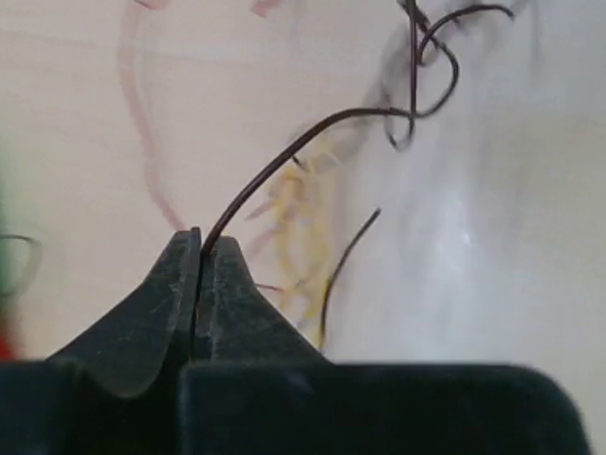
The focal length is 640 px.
Q: From the camera's point of view, how much farther is point (439, 5) than point (153, 299)?
A: 0.159 meters.
Q: What's the length of the vector from point (480, 210) to point (423, 151)?
A: 0.033 meters.
Q: From the camera, how far is point (480, 210)?
A: 0.269 meters.
Q: Depth of point (400, 47) from the viewer?
A: 0.269 meters.
Q: Measure the straight-line distance from point (400, 47) to point (303, 90).
A: 0.048 meters.
Q: From where this photo was taken, how far away is point (303, 90)?
A: 0.290 meters.
